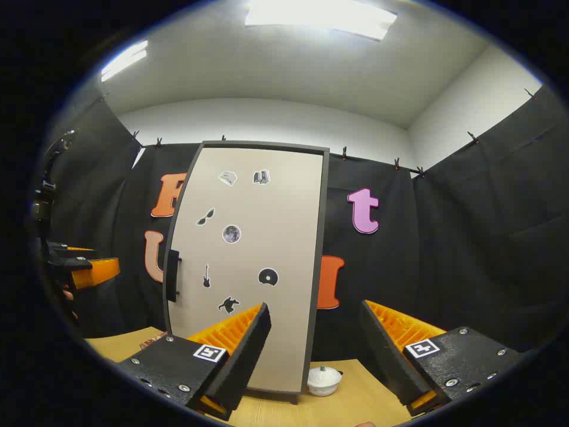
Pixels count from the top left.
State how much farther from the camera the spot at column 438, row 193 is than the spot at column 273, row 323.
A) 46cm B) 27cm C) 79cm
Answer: A
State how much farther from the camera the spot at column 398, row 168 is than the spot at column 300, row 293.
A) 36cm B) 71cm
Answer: B
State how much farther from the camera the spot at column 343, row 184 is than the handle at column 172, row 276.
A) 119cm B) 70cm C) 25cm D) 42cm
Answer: B
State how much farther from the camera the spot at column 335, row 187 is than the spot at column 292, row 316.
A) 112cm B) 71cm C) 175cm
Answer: B
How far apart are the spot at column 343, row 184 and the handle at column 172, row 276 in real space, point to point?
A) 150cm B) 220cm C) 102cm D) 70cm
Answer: C
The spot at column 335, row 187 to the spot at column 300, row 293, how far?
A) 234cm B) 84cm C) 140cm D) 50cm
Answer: B
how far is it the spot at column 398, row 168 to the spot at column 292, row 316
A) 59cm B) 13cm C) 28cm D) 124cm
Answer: D
